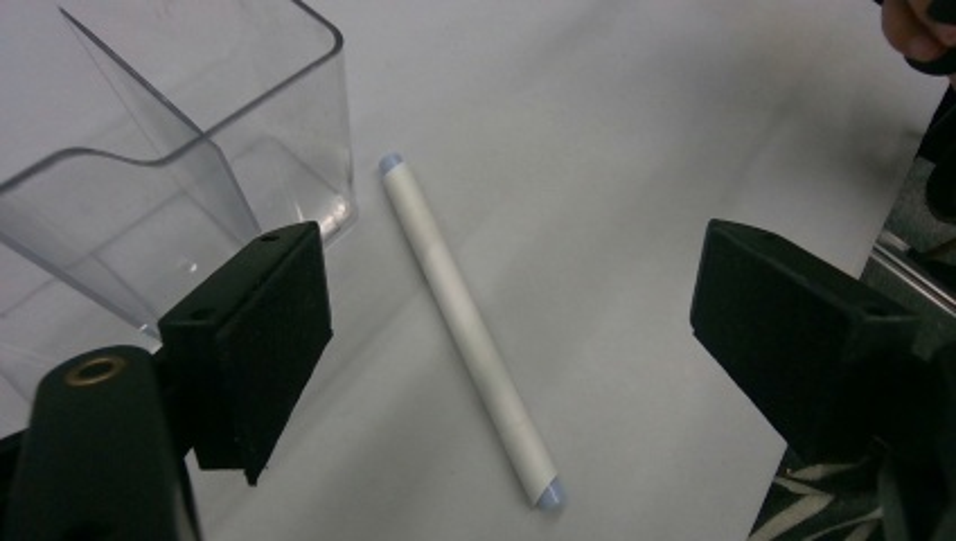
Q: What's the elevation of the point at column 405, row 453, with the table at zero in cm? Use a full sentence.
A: Measured up from the table, the point at column 405, row 453 is at 0.0 cm.
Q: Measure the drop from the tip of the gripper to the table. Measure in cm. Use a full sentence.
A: The tool tip's height over the table is 7.7 cm.
